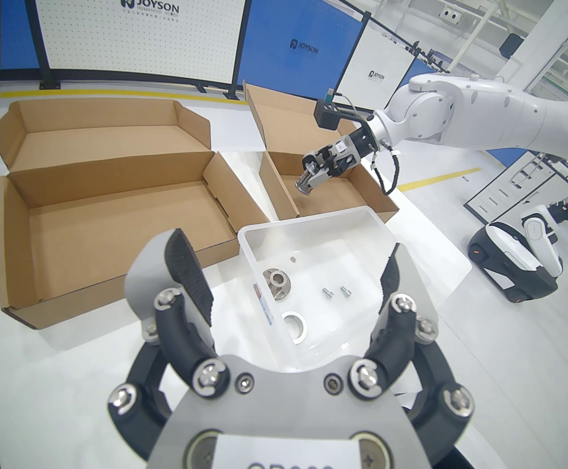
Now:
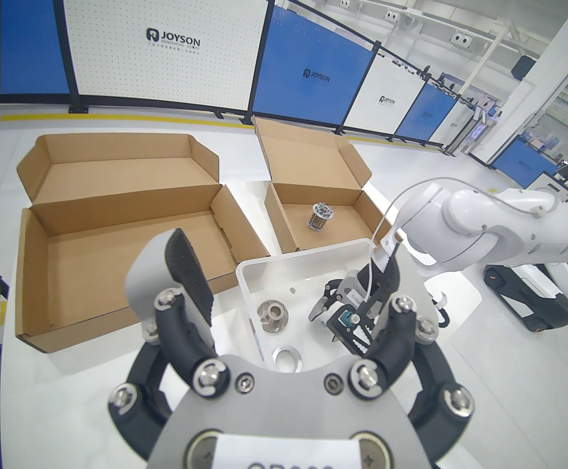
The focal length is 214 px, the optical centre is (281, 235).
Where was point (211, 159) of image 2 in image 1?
[200, 124]
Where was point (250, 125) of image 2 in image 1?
[235, 100]
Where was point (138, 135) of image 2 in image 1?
[119, 100]
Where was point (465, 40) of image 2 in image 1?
[454, 15]
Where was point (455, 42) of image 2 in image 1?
[444, 18]
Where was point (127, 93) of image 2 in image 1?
[101, 65]
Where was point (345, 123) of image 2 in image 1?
[334, 99]
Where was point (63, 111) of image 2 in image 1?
[33, 87]
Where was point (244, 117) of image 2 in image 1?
[228, 91]
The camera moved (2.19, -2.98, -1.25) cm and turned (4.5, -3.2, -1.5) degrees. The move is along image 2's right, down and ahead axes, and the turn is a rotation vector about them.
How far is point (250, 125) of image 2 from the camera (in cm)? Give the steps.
In image 1: (235, 100)
Lens distortion: small
Corrected for the turn = (235, 100) rotated by (-4.5, 3.2, 1.5) degrees = (252, 123)
Parallax in x = 252 - 250 = 2 px, too small to triangulate
Depth by eye ≈ 215.7 cm
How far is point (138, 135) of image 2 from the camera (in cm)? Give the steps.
In image 1: (119, 100)
Lens distortion: too large to triangulate
Depth by eye ≈ 50.3 cm
